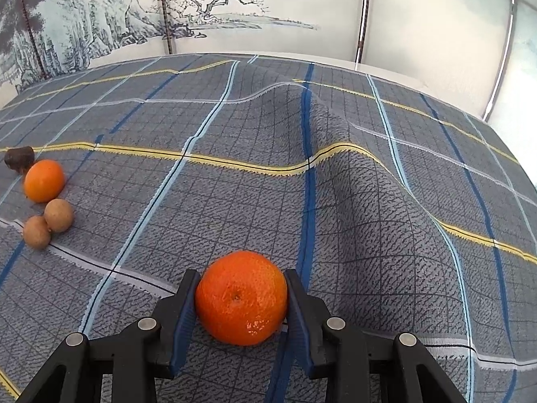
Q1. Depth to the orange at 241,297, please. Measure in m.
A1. 0.093 metres

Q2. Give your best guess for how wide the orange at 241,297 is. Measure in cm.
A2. 3.9 centimetres

